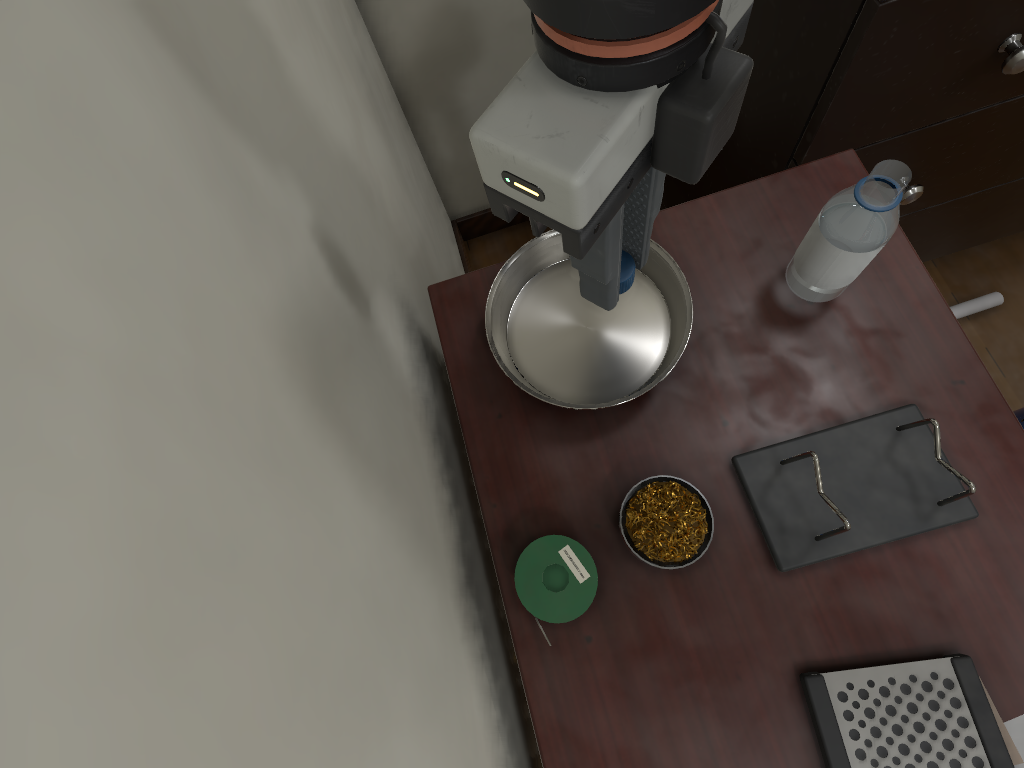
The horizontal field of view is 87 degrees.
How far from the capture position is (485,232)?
1.324 meters

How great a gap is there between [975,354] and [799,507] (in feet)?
0.564

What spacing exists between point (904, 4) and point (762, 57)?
0.660 ft

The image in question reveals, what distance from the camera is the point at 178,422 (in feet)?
0.473

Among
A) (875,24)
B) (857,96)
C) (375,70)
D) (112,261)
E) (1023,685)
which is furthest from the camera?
(375,70)

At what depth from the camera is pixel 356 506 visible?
241 mm

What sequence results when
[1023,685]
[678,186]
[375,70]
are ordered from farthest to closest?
1. [678,186]
2. [375,70]
3. [1023,685]

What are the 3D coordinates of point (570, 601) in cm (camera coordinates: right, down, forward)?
(3.7, 13.9, 34.1)

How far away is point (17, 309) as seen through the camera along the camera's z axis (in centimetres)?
10.8

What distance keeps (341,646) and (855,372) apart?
0.380 meters

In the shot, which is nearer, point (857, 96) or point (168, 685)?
point (168, 685)

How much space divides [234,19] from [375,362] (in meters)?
0.194

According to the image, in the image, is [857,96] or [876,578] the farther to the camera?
[857,96]

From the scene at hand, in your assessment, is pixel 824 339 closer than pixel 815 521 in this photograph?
No

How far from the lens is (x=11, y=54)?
4.98 inches

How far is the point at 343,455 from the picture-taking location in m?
0.244

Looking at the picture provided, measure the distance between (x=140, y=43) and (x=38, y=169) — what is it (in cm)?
9.0

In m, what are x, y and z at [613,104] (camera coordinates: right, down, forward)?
(0.034, -0.094, 0.180)

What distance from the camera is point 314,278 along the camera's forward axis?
0.277m

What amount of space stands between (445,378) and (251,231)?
0.348 metres

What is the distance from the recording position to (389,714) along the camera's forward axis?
0.695 feet

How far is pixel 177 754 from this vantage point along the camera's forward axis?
113 mm

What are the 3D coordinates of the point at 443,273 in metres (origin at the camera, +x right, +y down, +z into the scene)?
(-0.105, -0.170, 0.823)
